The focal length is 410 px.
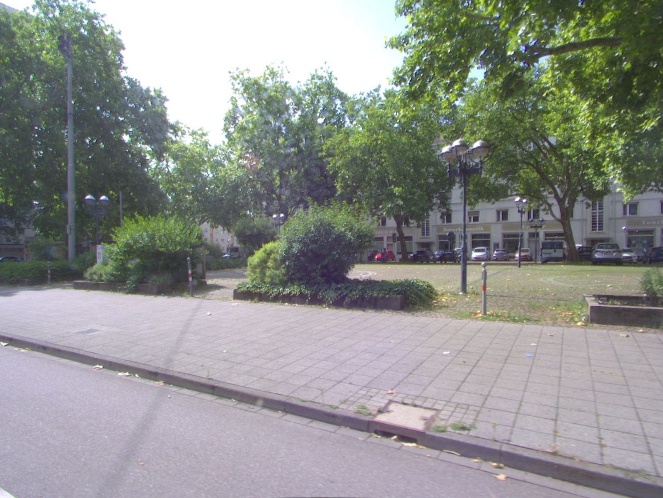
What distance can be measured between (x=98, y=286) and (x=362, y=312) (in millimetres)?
10474

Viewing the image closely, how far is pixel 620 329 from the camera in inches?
261

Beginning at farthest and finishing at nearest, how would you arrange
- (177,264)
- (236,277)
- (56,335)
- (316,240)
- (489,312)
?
(236,277)
(177,264)
(316,240)
(489,312)
(56,335)

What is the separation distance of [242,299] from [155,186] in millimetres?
29977

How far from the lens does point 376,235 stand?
32.0 ft

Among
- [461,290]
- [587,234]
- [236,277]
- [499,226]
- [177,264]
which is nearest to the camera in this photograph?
[461,290]

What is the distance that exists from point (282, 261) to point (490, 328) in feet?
18.3

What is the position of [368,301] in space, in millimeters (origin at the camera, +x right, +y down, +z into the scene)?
(806, 1126, 9071)

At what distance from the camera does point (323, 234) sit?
990 cm

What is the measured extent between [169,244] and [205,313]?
5202 mm

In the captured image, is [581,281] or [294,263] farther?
[581,281]

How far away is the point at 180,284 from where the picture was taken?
13280mm

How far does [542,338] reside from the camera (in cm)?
629

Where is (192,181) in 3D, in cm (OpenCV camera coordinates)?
(-1856, -861, 5400)

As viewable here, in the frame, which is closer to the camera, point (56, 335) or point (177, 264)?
point (56, 335)

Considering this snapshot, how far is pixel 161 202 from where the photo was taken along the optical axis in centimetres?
3870

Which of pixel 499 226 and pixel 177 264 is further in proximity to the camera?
pixel 499 226

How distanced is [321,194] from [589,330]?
143ft

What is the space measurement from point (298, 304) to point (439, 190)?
32.8 m

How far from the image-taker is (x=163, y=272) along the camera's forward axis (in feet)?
44.3

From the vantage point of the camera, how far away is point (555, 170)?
39267mm

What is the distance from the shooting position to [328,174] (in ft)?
155

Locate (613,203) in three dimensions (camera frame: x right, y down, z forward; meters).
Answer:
(34.31, -5.29, 50.64)
